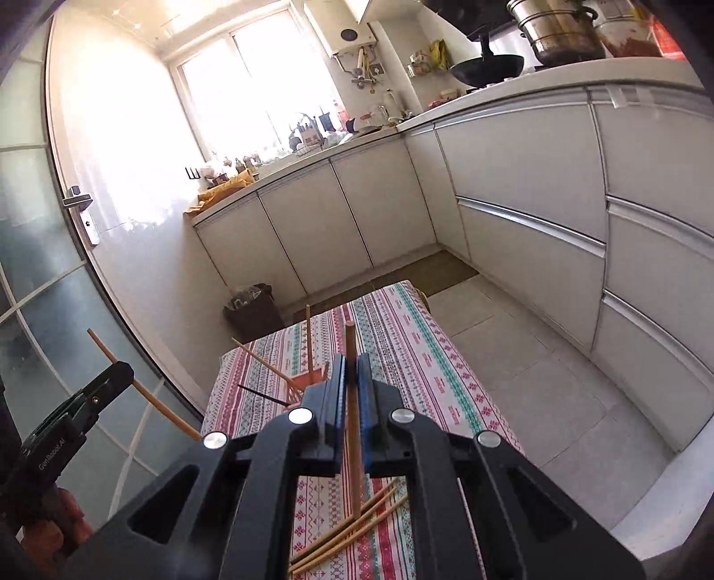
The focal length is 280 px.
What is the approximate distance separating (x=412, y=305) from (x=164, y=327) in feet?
2.66

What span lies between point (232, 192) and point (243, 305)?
59.5 centimetres

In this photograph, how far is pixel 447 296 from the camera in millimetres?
1183

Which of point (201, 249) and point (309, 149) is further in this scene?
point (309, 149)

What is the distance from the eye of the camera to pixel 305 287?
1.53 m

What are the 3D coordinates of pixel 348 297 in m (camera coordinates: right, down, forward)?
(-0.018, 0.012, 1.506)

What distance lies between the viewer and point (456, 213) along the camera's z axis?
3.664 feet

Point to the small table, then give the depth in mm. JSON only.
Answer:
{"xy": [402, 339], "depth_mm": 584}

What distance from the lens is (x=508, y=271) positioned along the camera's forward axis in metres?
0.88

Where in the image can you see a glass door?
(36,277)

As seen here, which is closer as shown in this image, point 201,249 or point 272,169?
point 201,249

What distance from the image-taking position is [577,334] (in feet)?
1.91

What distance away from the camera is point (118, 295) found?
1.637 feet

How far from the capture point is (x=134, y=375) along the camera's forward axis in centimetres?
48.2

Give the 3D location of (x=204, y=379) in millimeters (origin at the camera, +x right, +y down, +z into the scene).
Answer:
(-556, 313, 893)

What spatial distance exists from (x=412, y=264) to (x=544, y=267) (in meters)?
0.93

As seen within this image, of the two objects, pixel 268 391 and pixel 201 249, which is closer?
pixel 268 391

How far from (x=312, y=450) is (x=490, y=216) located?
978 mm

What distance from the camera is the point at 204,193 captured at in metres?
1.44
